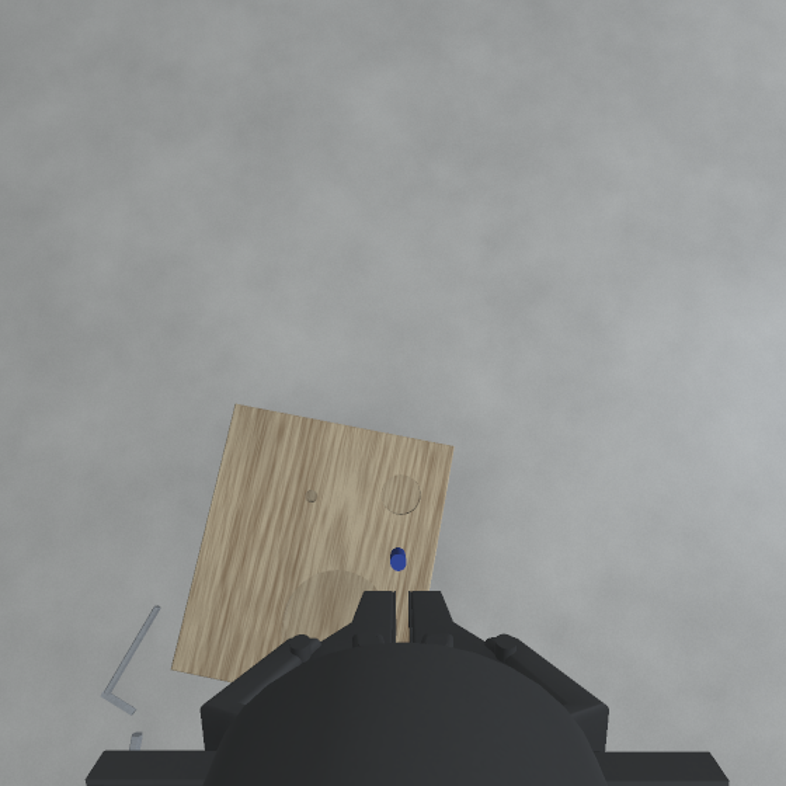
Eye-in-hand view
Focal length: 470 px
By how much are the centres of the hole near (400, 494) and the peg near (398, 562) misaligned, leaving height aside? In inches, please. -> approximately 0.9 inches
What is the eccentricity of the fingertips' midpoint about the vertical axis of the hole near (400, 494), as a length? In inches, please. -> approximately 1.0 inches
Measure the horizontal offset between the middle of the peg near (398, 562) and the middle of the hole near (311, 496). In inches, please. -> approximately 1.5 inches
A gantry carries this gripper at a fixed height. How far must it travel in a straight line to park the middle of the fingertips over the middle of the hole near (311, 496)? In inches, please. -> approximately 1.7 inches
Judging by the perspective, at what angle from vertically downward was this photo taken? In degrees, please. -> approximately 8°
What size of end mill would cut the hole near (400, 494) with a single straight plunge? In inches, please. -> approximately 0.6 inches
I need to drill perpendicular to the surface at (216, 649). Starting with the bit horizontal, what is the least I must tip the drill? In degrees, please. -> approximately 90°
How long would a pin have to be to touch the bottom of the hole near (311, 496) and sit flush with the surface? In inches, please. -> approximately 0.3 inches
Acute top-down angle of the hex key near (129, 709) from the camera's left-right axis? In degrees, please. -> approximately 61°
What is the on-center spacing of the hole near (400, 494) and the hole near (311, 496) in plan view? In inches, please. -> approximately 1.3 inches
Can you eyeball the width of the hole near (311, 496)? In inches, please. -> approximately 0.2 inches
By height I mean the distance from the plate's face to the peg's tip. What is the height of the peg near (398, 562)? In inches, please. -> approximately 0.5 inches
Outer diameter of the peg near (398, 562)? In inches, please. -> approximately 0.2 inches
